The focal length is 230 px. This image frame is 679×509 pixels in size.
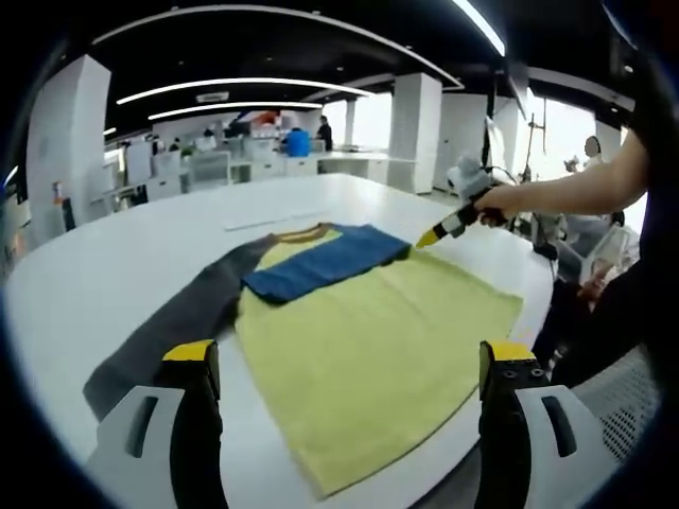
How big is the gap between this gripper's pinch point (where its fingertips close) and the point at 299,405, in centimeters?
9.8

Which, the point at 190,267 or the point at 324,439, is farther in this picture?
the point at 190,267

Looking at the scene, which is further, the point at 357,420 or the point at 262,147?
the point at 262,147

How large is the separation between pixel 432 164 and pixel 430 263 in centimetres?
462.5

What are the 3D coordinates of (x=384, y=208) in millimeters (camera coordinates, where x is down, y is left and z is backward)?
(-125, -112, -686)

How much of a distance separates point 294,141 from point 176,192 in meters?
1.519

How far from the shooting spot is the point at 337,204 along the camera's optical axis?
70.2 centimetres

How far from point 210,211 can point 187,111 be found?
697.1 centimetres

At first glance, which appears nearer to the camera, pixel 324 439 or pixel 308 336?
pixel 324 439

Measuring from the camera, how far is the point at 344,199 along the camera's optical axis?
2.453ft

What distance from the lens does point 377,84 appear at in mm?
4575

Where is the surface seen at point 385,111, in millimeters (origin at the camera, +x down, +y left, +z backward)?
(-3527, -961, -4987)

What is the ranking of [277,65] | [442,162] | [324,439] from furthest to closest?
[442,162], [277,65], [324,439]

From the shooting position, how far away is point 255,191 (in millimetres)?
833

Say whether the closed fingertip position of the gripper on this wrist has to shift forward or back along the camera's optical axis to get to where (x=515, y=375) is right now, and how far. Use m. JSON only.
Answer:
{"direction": "back", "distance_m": 0.064}

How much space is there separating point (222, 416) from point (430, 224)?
1.972 ft

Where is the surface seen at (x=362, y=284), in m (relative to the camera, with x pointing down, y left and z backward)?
(0.052, -0.020, -0.325)

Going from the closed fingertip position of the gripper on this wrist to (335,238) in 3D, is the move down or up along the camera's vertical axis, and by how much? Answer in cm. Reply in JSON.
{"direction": "up", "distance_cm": 7.2}

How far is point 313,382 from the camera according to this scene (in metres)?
0.179

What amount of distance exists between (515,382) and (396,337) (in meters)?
0.186

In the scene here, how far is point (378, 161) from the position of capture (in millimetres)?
3111

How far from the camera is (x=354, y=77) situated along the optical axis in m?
4.384

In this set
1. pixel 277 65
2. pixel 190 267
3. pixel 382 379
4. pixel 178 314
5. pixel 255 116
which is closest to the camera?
pixel 382 379

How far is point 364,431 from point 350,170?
3.412 m

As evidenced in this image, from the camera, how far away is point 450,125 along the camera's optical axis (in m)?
4.221

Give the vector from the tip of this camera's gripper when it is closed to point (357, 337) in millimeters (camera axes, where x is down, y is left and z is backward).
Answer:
(47, -12, -110)

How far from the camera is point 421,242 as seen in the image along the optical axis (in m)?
0.410
